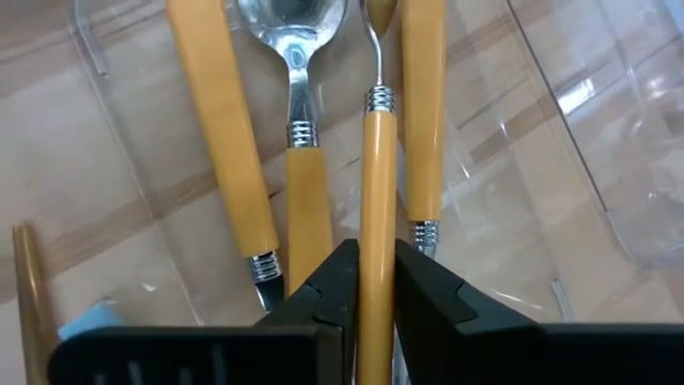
Question: How far the fingers are from the orange handle located at [233, 142]? Answer in cm.
Answer: 6

Question: How far the fingers are from the orange-handled utensil located at [423, 39]? Answer in cm.
Answer: 8

